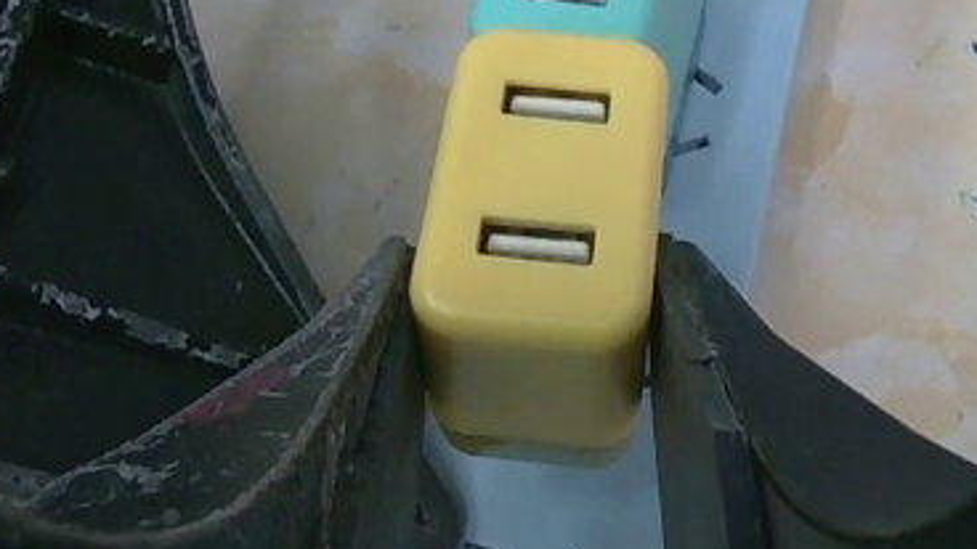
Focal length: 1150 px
Q: Please work out how wide the yellow plastic plug adapter is. Give it in inches. Reply in plain English.
A: A gripper closing on the yellow plastic plug adapter needs an opening of about 1.0 inches.
Q: The yellow plastic plug adapter — depth (inches)? Reply in plain English.
A: From the lens, the yellow plastic plug adapter is about 4.8 inches away.
Q: How long is the yellow plastic plug adapter in actual size (inches)? Reply in plain English.
A: At full length, the yellow plastic plug adapter measures close to 1.9 inches.
